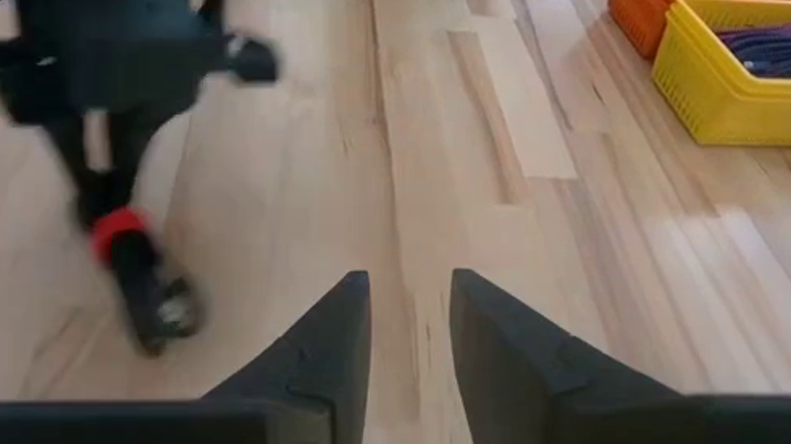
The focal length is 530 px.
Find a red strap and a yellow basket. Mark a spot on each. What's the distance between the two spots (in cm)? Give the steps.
Red strap: at (120, 222), depth ≈ 25.8 cm
Yellow basket: at (736, 108), depth ≈ 36.8 cm
Offset across the image ≈ 39.3 cm
Depth offset = 36.8 − 25.8 = 11.0 cm
Straight-line distance = √(offset across the image² + depth offset²) = √(39.3² + 11.0²) = 40.8 cm
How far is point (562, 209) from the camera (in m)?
0.350
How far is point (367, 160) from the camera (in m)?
0.357
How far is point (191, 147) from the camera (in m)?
0.345
